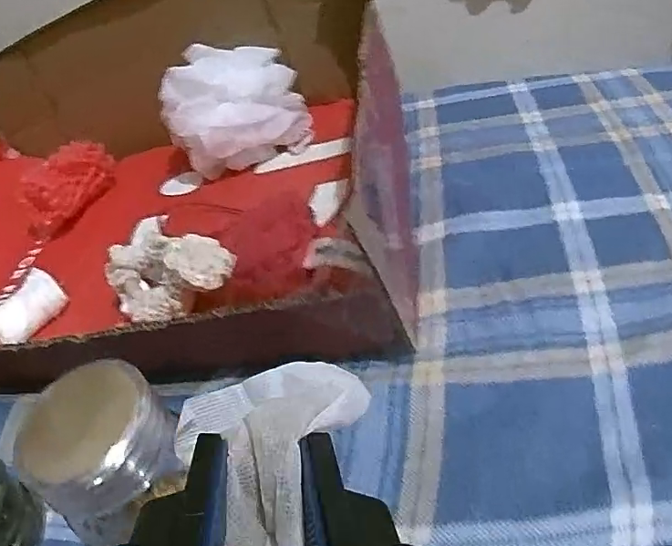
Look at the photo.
Depth-wise, of point (297, 507) and point (348, 359), the nearer is point (297, 507).
Relative to the camera, point (265, 102) sits at a depth of 14.0 inches.
Depth comparison of point (666, 456) and point (478, 68): the farther is point (478, 68).
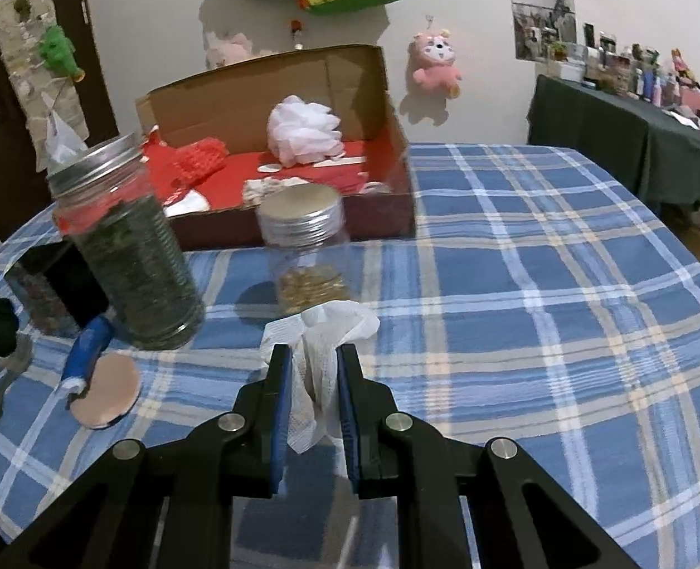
Depth-wise, of point (475, 165) and point (398, 30), the nearer is point (475, 165).
Relative to the camera, point (202, 125) sits at a depth of 17.4 inches.
Depth comparison of point (563, 219) and point (218, 197): the farther is point (218, 197).
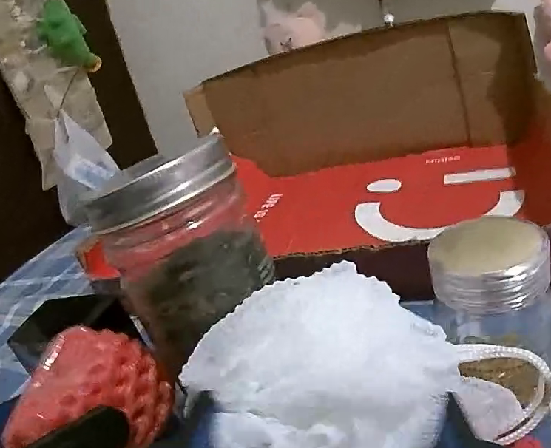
Depth-wise, of point (516, 24) and point (358, 0), the nearer is point (516, 24).
Relative to the camera, point (347, 109) sits at a depth of 18.5 inches.
Depth comparison of point (43, 64) and point (186, 127): the farther is point (186, 127).
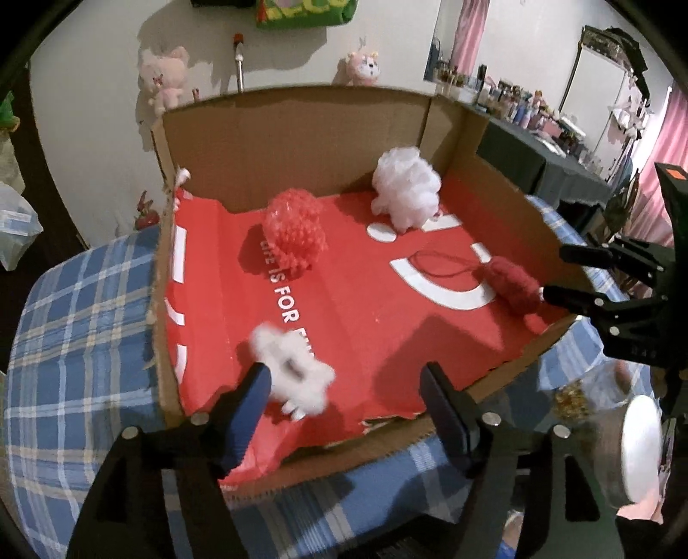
Depth-wise, of point (261, 507) and point (549, 406), the nearer is point (261, 507).
Relative to the camera, point (273, 519) sits at a depth of 4.6 inches.
Depth comparison of point (149, 335) and point (489, 312): the farther is point (489, 312).
